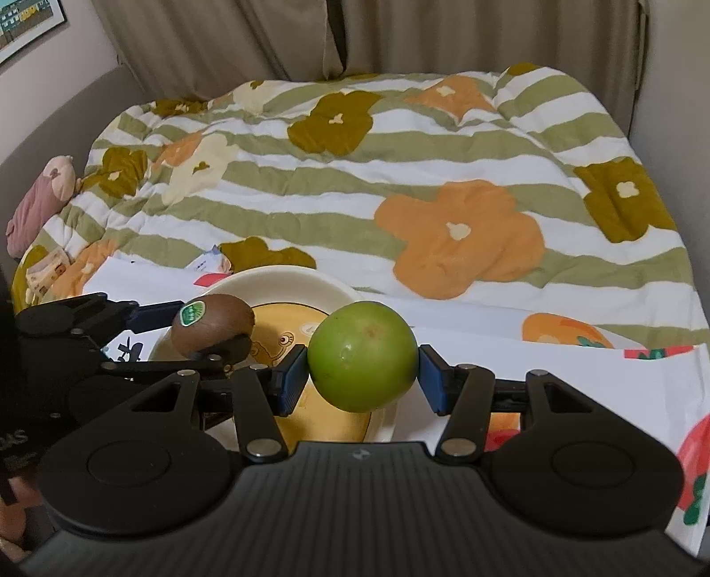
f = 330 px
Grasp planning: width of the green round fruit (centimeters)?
approximately 4.5cm

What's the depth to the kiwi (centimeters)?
approximately 19.7cm

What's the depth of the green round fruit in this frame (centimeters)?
approximately 12.1cm

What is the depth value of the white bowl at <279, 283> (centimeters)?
approximately 25.7cm

